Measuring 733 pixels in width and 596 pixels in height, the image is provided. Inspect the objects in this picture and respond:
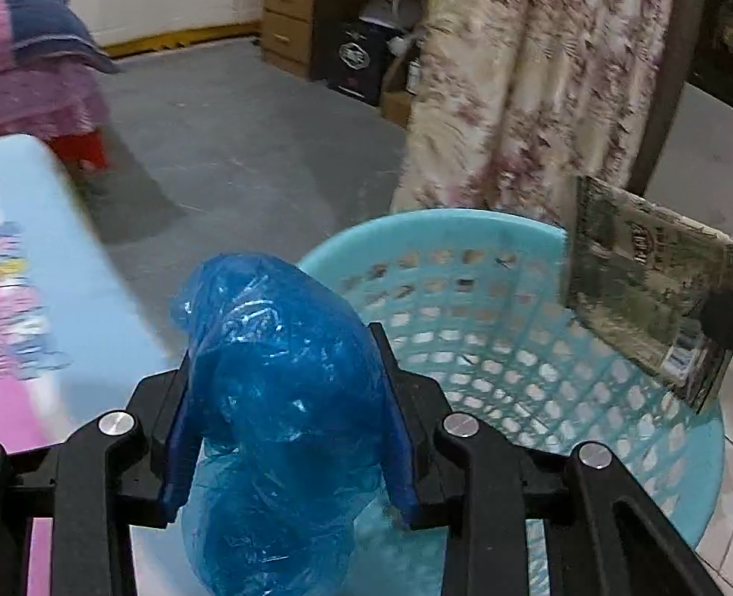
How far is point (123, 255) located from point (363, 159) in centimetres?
78.0

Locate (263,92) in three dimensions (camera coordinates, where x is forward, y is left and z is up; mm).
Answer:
(1702, 405, 826)

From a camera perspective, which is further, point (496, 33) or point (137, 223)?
point (137, 223)

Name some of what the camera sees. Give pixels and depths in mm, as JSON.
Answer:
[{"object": "crumpled blue plastic bag", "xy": [279, 422], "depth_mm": 85}, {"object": "light blue basket", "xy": [472, 302], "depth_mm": 327}]

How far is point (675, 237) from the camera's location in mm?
187

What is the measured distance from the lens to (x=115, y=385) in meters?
0.185

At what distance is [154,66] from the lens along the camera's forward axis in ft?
6.038

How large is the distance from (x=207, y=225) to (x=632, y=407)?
1005 mm

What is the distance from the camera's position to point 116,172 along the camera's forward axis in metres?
1.162

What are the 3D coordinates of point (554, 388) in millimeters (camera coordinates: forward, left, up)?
(332, -146, -73)

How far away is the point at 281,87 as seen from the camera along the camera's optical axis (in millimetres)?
1750

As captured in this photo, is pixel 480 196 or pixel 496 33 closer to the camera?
pixel 496 33

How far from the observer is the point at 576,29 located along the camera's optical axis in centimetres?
65.7

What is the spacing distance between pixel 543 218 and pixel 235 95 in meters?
1.302

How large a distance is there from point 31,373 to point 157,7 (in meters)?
2.471

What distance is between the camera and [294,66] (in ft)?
6.101

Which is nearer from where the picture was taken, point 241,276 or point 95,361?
point 241,276

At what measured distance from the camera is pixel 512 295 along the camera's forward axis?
0.319 metres
